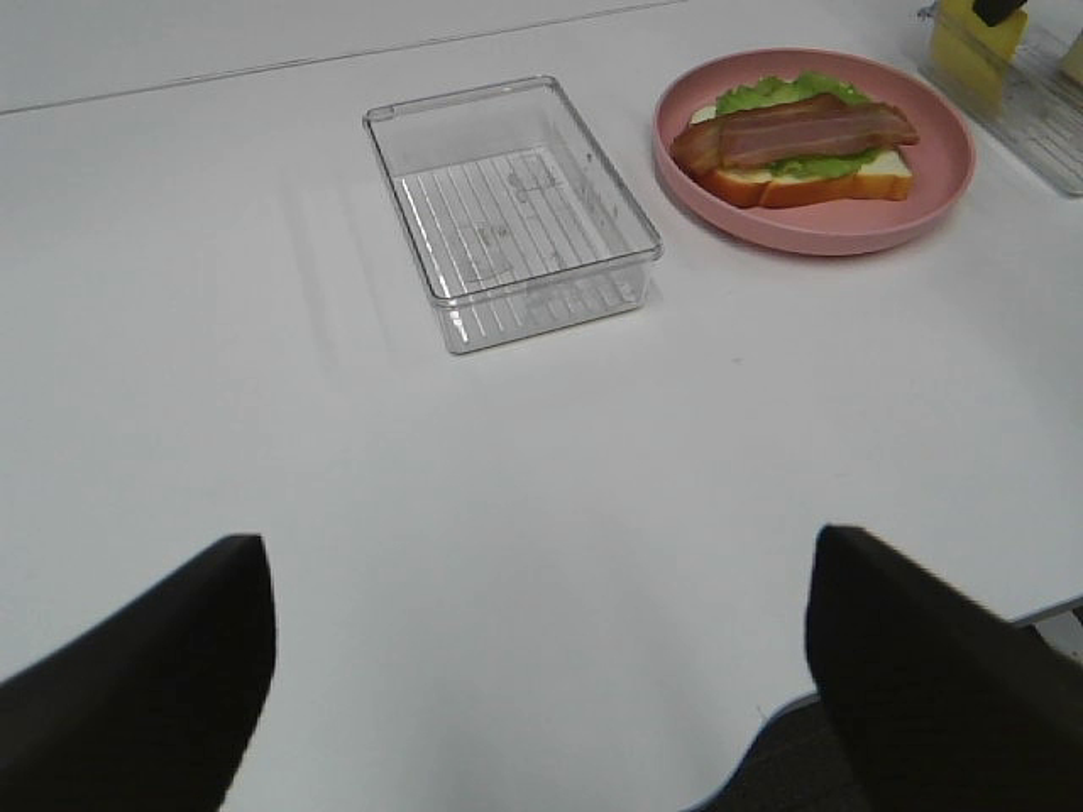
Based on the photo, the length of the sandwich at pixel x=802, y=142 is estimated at 6.4 in.
